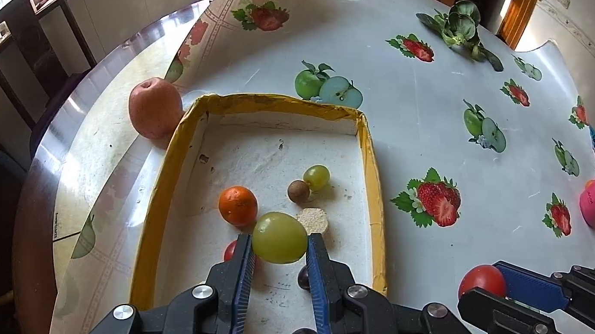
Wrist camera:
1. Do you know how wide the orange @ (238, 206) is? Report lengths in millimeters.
The orange @ (238, 206): about 34mm.
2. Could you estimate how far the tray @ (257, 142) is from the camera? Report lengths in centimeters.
Somewhere near 29.5cm.
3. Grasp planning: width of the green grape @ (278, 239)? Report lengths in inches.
Approximately 1.0in.
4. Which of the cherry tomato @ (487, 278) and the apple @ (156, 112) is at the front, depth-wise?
The nearer one is the cherry tomato.
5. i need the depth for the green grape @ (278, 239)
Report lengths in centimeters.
11.2cm or so.
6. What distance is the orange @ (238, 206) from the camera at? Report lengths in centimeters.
It's roughly 22.2cm from the lens.
